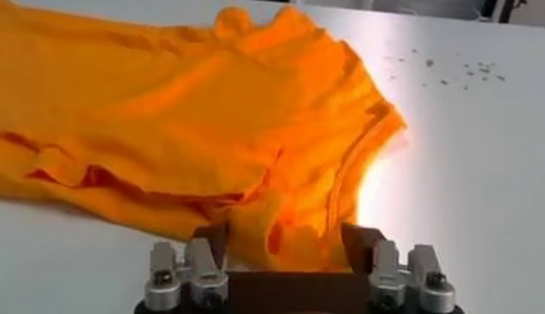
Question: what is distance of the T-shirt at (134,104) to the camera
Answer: 344 mm

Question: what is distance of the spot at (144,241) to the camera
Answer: 244 mm

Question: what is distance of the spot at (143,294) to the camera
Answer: 217 mm

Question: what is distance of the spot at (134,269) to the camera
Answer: 229 mm

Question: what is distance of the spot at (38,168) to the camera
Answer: 272 mm

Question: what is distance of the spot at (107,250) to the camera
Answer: 238 mm

